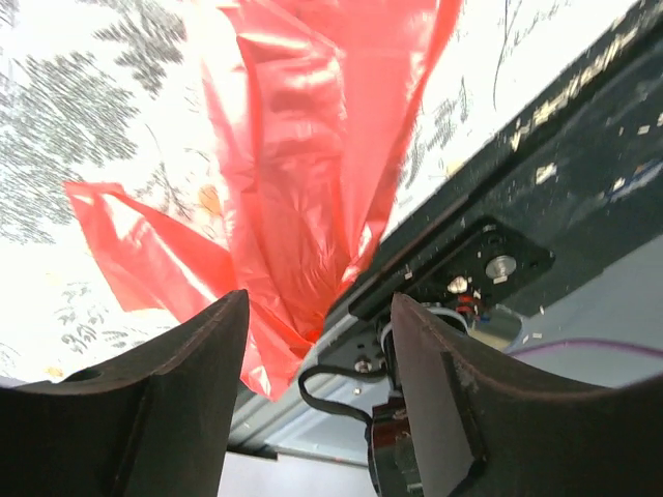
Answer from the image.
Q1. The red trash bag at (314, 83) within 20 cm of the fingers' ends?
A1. yes

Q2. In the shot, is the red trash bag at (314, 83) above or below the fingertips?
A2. above

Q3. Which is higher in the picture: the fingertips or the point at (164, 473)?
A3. the fingertips

